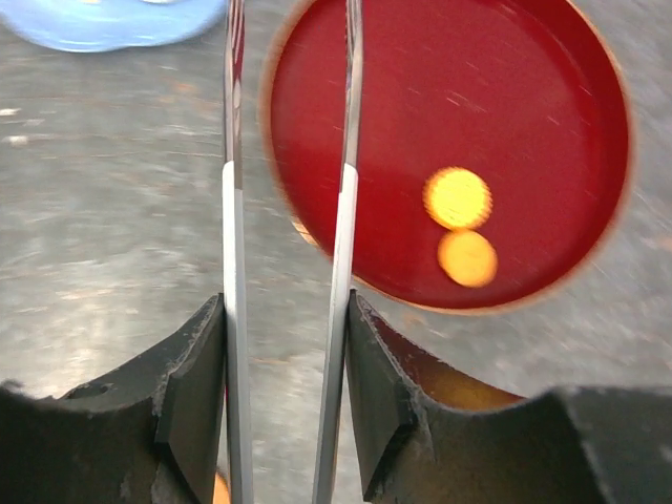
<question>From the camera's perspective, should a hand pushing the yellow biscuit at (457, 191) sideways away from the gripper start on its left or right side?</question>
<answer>left</answer>
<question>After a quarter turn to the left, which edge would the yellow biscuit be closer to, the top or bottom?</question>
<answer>top</answer>
